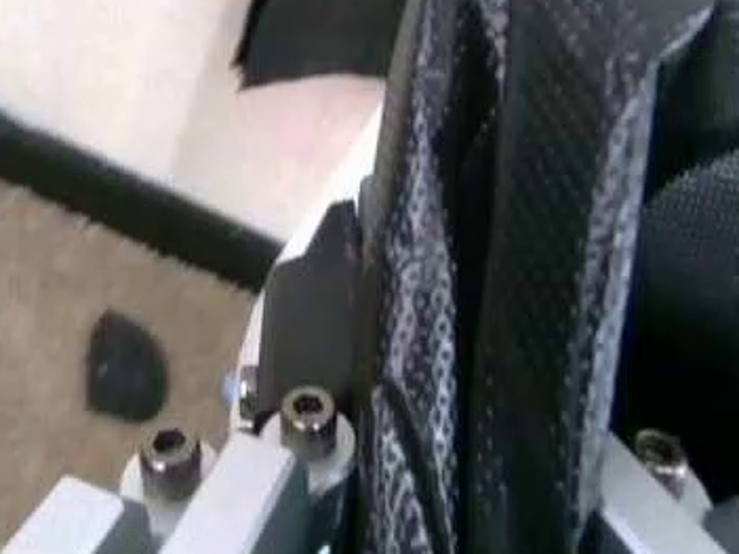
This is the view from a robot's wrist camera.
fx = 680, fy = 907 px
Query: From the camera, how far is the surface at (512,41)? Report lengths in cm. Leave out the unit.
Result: 7.8
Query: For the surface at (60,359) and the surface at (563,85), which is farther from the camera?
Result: surface at (60,359)
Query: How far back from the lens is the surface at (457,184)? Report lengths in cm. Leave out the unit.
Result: 8.3
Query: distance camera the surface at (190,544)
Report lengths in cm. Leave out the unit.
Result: 7.3
